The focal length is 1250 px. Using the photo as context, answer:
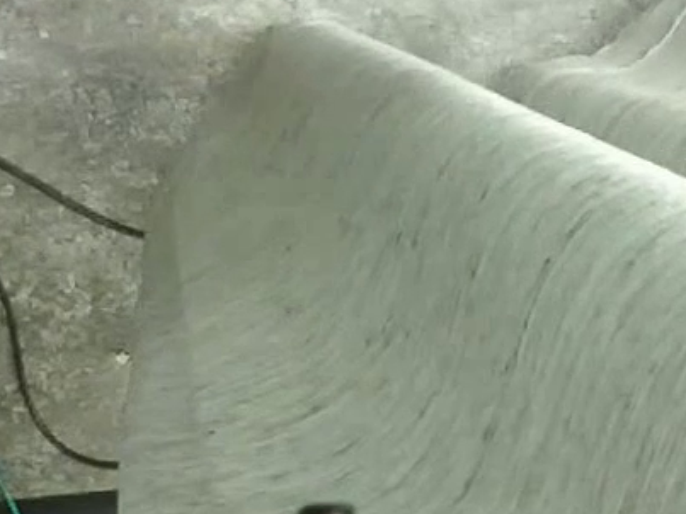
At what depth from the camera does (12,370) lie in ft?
4.571

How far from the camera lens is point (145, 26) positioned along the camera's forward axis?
1.330m

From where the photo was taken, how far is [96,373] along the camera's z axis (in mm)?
1404

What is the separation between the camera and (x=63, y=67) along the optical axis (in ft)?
4.361

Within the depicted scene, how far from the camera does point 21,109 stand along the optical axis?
1.333 meters

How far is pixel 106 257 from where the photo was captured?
1.378m

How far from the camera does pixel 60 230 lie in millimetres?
1366
